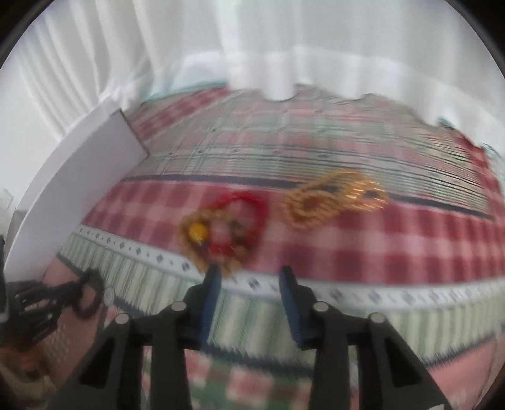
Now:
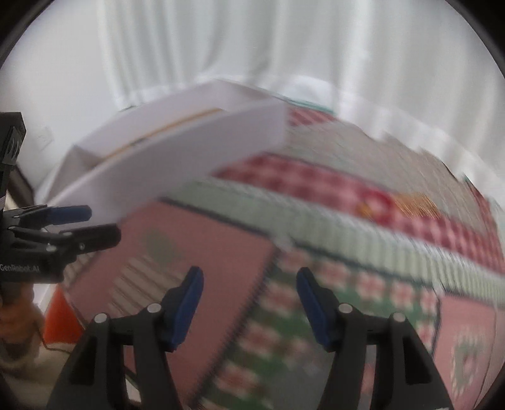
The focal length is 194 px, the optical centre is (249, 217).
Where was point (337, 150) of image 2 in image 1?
[205, 139]
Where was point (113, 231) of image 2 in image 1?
moved
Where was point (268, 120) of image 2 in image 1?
[104, 145]
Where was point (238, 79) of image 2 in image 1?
[129, 88]
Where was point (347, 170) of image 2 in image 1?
[204, 169]
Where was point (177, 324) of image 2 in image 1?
on the gripper
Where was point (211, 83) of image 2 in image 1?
[99, 106]
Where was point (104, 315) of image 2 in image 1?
on the gripper
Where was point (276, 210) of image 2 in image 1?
[108, 259]
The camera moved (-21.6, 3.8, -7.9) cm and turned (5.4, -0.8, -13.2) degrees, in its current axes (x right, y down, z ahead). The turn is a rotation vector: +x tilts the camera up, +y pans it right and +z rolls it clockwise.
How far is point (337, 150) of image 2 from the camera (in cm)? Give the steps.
Same point in image 1: (205, 139)
Lens distortion: too large to triangulate
Estimated depth ~ 35.1 cm
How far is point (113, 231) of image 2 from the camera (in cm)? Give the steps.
Same point in image 1: it moved, so can't triangulate
Estimated depth ~ 12.0 cm
